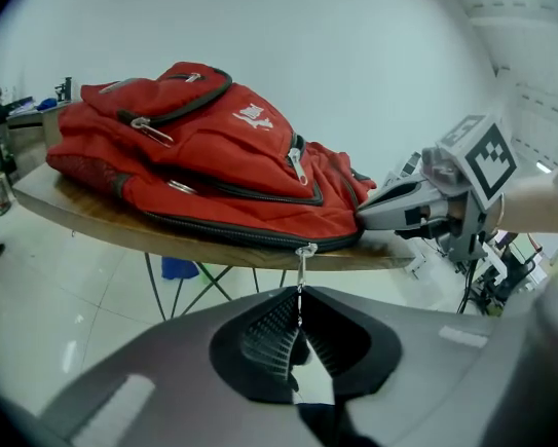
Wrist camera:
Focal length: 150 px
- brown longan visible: No.
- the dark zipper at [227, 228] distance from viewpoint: 0.11 m.
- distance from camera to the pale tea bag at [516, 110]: Not found.
